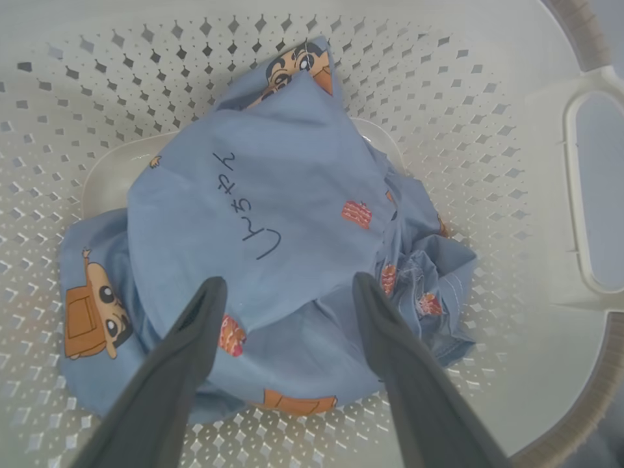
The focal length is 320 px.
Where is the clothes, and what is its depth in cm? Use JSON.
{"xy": [273, 260], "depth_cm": 13.5}
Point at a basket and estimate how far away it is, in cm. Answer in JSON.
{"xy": [46, 117], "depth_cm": 13.7}
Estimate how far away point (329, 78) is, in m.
0.171
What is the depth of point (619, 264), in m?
0.143
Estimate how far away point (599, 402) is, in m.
0.136
